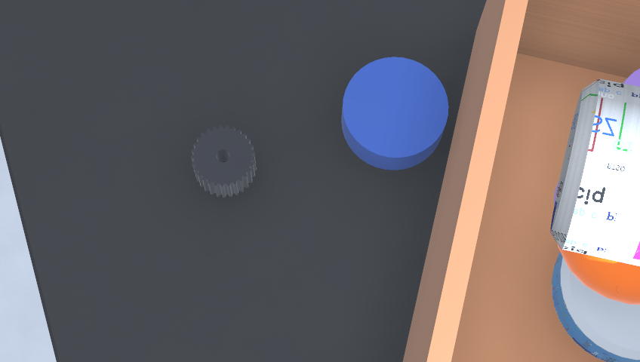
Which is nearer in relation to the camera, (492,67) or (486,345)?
(492,67)

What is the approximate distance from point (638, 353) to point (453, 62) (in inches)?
7.77

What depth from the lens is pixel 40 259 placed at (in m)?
0.760

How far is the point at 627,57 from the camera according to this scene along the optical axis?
76.1 centimetres

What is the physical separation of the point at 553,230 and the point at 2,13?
0.377 meters

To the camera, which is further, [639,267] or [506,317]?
[506,317]

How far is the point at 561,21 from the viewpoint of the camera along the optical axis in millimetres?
736

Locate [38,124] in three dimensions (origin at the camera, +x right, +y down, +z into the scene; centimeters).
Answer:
(-16.0, -3.2, 78.0)

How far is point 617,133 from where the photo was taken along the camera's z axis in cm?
55.0

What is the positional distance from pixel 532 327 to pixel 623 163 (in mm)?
222

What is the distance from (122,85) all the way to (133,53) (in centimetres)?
2.1

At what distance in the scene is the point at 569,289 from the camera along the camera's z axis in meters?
0.722

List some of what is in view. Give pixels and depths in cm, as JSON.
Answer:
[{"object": "cylinder", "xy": [394, 113], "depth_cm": 75.8}]

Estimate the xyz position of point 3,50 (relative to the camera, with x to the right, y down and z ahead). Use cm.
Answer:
(-18.2, -7.5, 79.2)

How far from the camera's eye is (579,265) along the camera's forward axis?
0.643 m

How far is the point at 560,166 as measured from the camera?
77.5cm

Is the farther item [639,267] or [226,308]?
[226,308]

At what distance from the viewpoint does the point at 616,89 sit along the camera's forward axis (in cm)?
56.6
